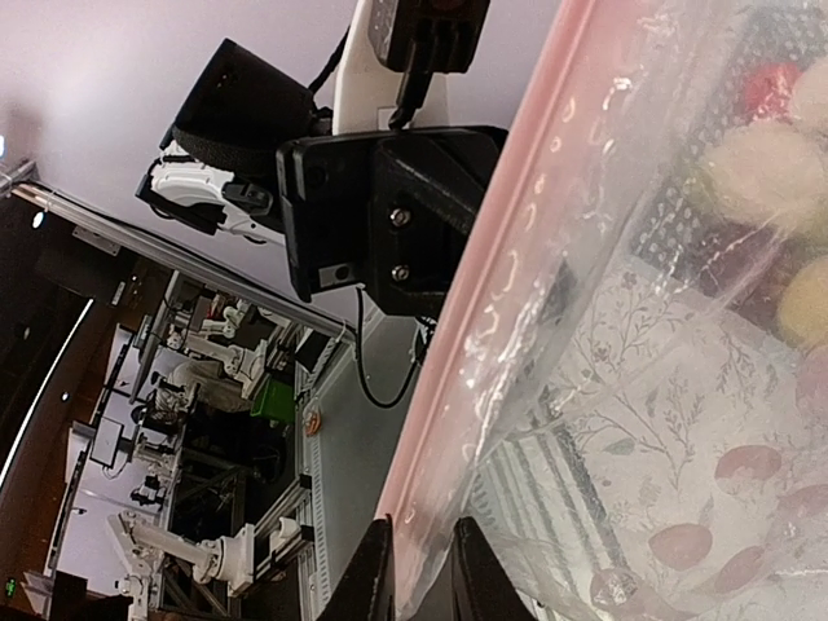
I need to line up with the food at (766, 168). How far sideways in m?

0.221 metres right

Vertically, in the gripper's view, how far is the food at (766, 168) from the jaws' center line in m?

0.078 metres up

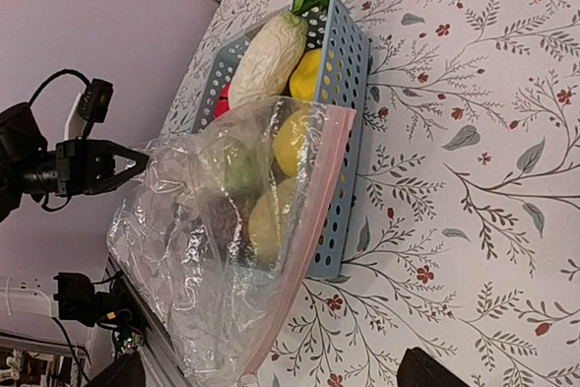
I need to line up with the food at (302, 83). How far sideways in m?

0.036 metres right

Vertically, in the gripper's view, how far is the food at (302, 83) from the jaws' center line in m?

0.057 metres up

